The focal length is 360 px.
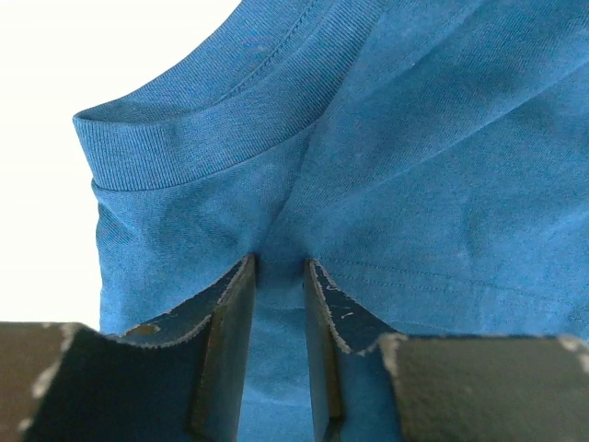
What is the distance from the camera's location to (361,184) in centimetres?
13.2

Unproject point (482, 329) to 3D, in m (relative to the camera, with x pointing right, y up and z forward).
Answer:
(0.085, -0.047, 0.160)

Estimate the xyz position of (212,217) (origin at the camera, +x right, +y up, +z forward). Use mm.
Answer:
(-31, 2, 138)

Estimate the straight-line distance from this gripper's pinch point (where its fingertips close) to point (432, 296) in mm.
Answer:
67

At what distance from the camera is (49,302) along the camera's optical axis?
0.156 meters

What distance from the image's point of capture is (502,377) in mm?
31

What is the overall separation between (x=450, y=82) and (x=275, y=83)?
6.0 cm

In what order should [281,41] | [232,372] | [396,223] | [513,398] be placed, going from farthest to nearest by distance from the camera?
[396,223], [281,41], [232,372], [513,398]

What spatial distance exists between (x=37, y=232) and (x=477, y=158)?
0.176 m

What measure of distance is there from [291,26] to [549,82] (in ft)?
0.291

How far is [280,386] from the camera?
17.1 centimetres

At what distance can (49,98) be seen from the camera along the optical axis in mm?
126

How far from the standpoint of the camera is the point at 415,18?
0.372 feet

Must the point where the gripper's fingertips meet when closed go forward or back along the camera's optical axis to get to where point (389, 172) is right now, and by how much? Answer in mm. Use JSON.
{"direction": "back", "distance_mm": 18}

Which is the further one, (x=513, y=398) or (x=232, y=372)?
(x=232, y=372)

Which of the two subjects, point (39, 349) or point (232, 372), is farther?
point (232, 372)

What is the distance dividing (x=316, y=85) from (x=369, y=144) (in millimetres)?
28

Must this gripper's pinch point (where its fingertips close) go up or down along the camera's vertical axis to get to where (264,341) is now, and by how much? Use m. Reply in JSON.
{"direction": "down", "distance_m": 0.035}

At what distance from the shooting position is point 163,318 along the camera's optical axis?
0.085 m

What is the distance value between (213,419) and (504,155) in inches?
5.20

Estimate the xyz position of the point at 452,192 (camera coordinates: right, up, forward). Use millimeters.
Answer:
(62, 12, 141)

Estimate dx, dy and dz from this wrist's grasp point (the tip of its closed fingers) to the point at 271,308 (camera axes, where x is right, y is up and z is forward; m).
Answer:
(-0.004, -0.019, 0.006)

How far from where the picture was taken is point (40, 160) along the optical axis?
0.133 metres

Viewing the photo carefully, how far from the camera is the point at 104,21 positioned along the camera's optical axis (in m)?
0.118

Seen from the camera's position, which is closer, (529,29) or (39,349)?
(39,349)

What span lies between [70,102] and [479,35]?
0.469 feet

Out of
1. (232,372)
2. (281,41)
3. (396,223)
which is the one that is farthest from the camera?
(396,223)
